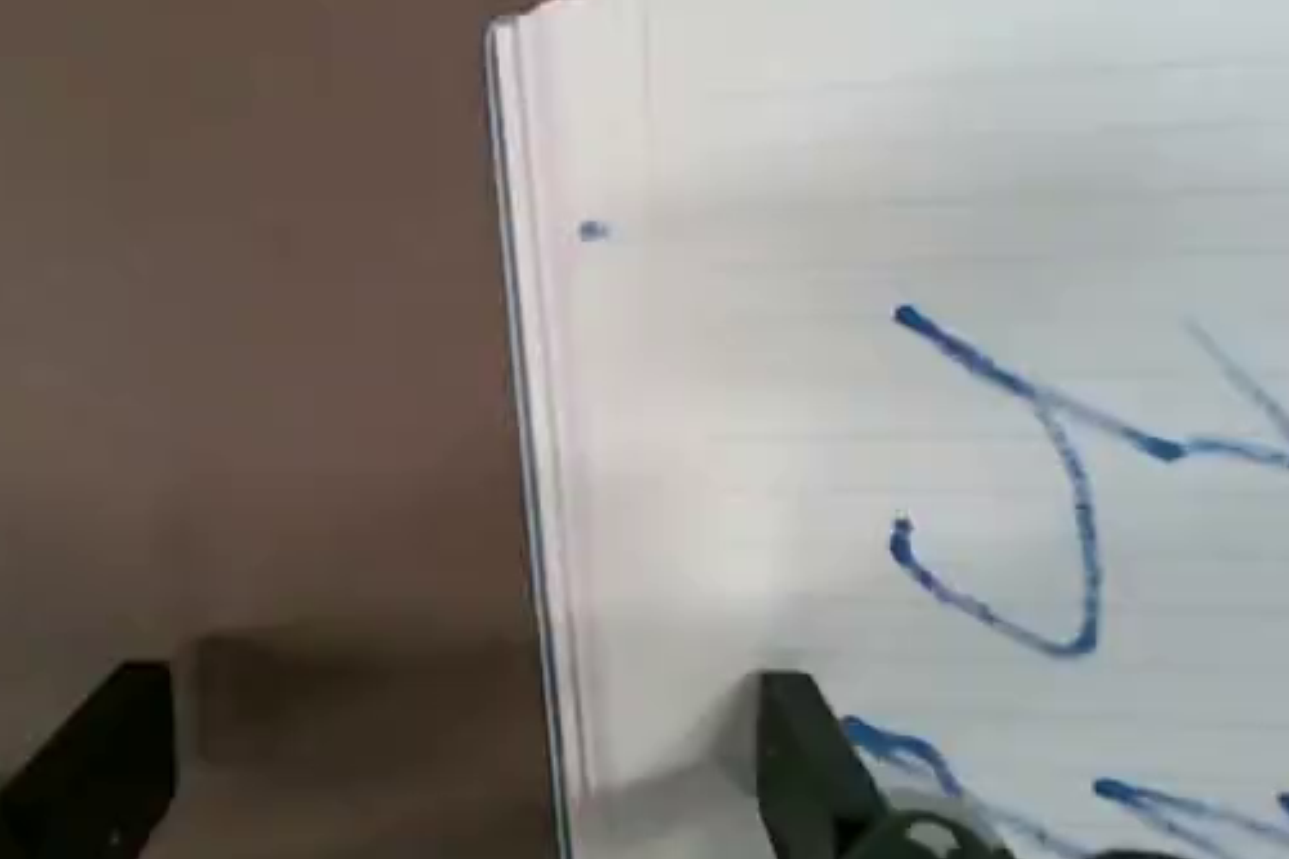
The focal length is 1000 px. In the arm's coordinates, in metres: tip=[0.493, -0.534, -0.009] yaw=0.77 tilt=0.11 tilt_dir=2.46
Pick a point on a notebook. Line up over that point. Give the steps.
Notebook: pixel (922, 222)
Going straight down, the gripper lands at: (471, 682)
Error right in the image ≈ 0.063 m
Error up in the image ≈ 0.070 m
Image right, in the arm's axes = (cos(yaw), sin(yaw)) = (cos(0.77), sin(0.77)) = (0.718, 0.696)
Image up, in the arm's axes = (-sin(yaw), cos(yaw)) = (-0.696, 0.718)
Move = error right * image right + error up * image up = 0.063 * (0.718, 0.696) + 0.070 * (-0.696, 0.718) = (-0.003, 0.094) m
New position = tip + move = (0.493, -0.534) + (-0.003, 0.094) = (0.490, -0.440) m
Distance to move = sqrt((-0.003)^2 + 0.094^2) = 0.094 m
Lined up already (within 0.02 m)? 0.094 >= 0.02, so no
